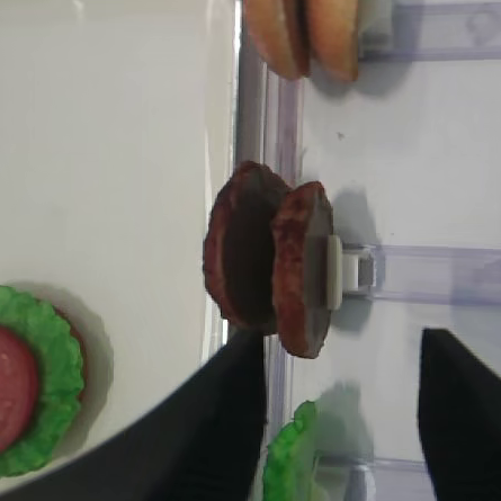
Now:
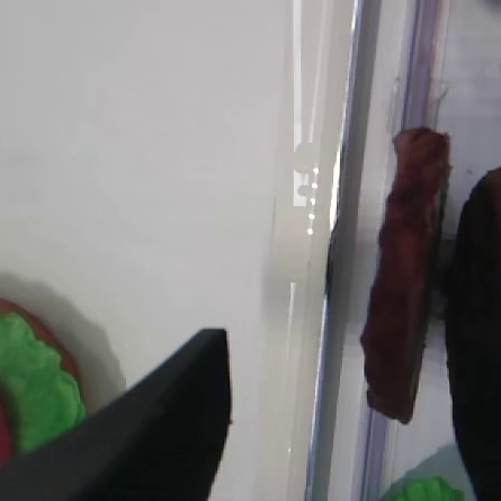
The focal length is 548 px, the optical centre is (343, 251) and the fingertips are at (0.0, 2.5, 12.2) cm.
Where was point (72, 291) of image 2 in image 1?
[83, 292]
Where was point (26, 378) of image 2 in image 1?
[49, 342]
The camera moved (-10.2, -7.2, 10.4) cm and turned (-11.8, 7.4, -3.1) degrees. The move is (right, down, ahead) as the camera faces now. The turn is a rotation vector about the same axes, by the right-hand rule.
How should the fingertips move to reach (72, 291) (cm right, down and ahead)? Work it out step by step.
Match in image 1: (83, 292)
Lens distortion: small
Without the rotation = (83, 292) rotated by (11.8, -7.4, 3.1) degrees = (-12, 160)
Shift in y = 160 - 291 = -131 px
Pixels from centre = 160 - 251 = -91 px
Depth = (focal length · move down - pixels from centre · move ahead) / shift = (548 · (-7.2) - (-91) · 10.4) / (-131) = (-3945.6 - (-946.4)) / (-131) = -2999.2 / (-131) = 22.9 cm
Right of the camera = (x - centre x) · depth / focal length = (72 - 343) · 22.9 / 548 = -11.3 cm
Down from the camera = (y - centre y) · depth / focal length = (291 - 251) · 22.9 / 548 = 1.7 cm
Offset = (right, down, depth) - fingertips = (-11.3, 1.7, 22.9) - (0.0, 2.5, 12.2) = (-11.3, -0.8, 10.7) cm
Between the fingers? no
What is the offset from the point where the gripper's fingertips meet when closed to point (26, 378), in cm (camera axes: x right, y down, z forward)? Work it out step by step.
Match in image 1: (49, 342)
Lens distortion: small
Without the rotation = (49, 342) rotated by (11.8, -7.4, 3.1) degrees = (-48, 212)
Shift in y = 212 - 378 = -166 px
Pixels from centre = 212 - 251 = -39 px
Depth = (focal length · move down - pixels from centre · move ahead) / shift = (548 · (-7.2) - (-39) · 10.4) / (-166) = (-3945.6 - (-405.6)) / (-166) = -3540 / (-166) = 21.3 cm
Right of the camera = (x - centre x) · depth / focal length = (26 - 343) · 21.3 / 548 = -12.3 cm
Down from the camera = (y - centre y) · depth / focal length = (378 - 251) · 21.3 / 548 = 4.9 cm
Offset = (right, down, depth) - fingertips = (-12.3, 4.9, 21.3) - (0.0, 2.5, 12.2) = (-12.3, 2.4, 9.1) cm
Between the fingers? no
